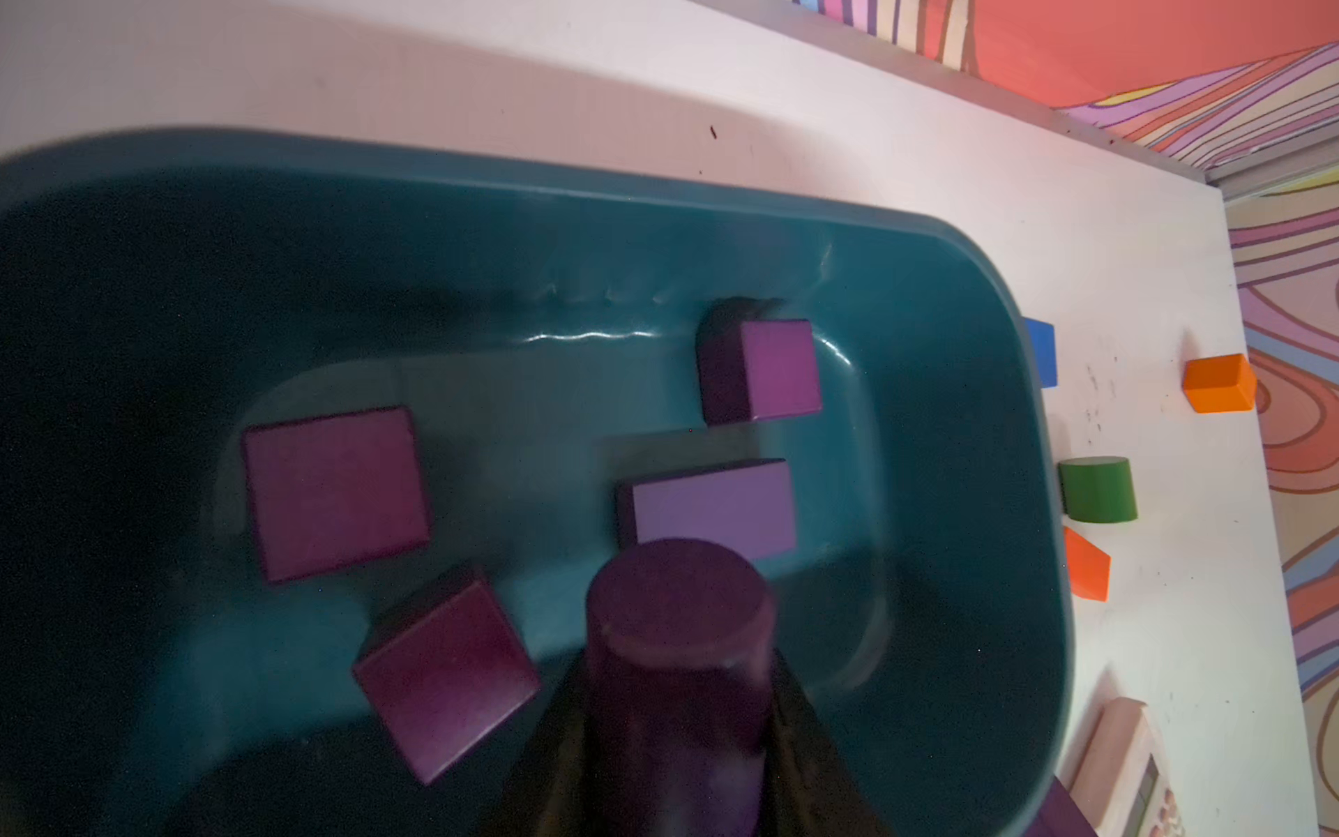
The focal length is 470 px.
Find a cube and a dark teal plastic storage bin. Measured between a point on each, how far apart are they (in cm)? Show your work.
Cube: at (332, 472), depth ~ 9.4 cm
Dark teal plastic storage bin: at (239, 277), depth ~ 8.6 cm
Difference across the image ~ 3.6 cm
Depth difference = 9.4 - 8.6 = 0.8 cm
Distance = sqrt(difference across the image**2 + depth difference**2) = sqrt(3.6**2 + 0.8**2) = 3.7 cm
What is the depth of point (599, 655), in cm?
6.4
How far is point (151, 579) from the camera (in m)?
0.098
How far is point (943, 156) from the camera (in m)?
0.246
